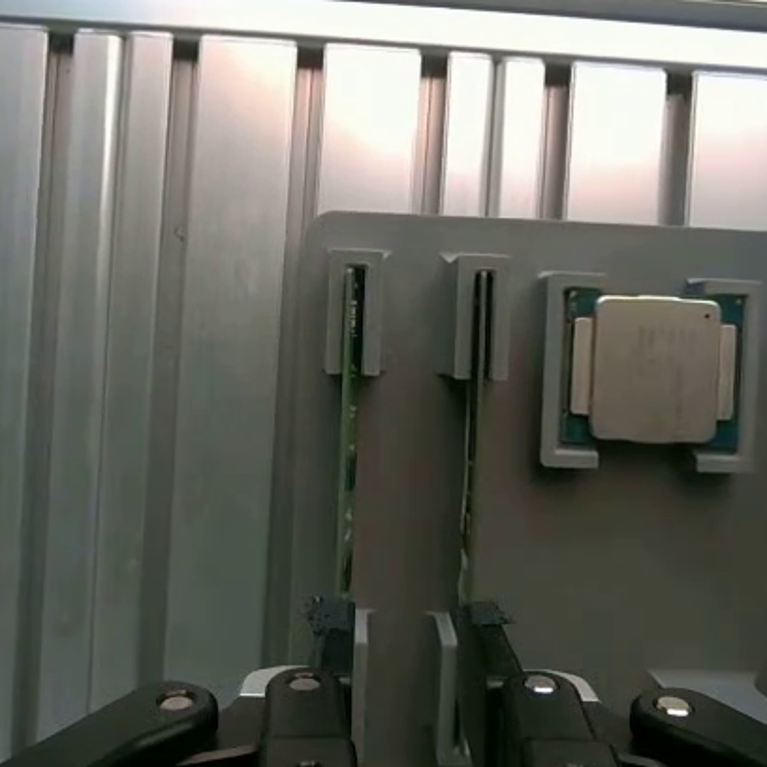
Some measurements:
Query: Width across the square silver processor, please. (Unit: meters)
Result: The true width of the square silver processor is 0.04 m.
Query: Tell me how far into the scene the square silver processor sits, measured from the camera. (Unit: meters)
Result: From the viewpoint of this photo, the square silver processor is 0.22 m away.
